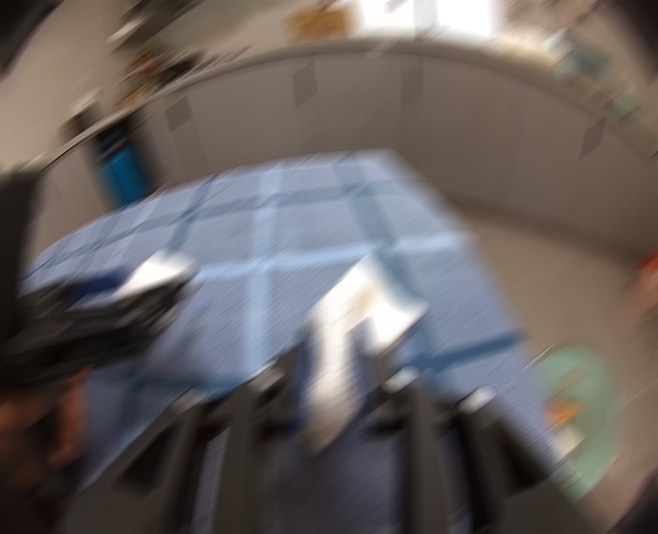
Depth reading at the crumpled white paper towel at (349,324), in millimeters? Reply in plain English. 121 mm or so.
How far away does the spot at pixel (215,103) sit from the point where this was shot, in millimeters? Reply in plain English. 989 mm, roughly.
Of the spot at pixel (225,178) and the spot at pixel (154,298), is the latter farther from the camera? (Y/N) N
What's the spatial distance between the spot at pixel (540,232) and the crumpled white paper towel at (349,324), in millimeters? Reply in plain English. Best guess: 1303 mm.
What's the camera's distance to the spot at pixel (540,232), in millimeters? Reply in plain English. 911 mm from the camera.
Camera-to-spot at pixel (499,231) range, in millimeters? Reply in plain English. I'd say 956 mm.
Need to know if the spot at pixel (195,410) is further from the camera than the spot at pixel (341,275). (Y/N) N
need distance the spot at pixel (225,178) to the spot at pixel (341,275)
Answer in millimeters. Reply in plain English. Looks like 260 mm.
